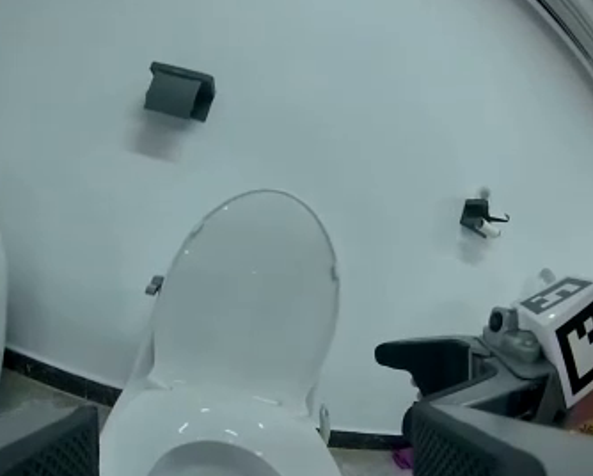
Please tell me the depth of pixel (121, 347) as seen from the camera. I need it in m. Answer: Roughly 0.696m from the viewpoint.
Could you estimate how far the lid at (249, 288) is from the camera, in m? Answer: About 0.496m.
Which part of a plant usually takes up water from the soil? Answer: The roots usually take up water from the soil.
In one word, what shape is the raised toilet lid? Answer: Oval
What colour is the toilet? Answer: White
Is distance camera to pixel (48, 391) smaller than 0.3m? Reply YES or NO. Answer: NO
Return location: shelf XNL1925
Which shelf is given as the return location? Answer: The return location is shelf XNL1925.
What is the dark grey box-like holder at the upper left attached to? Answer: The dark grey holder is attached to the wall.
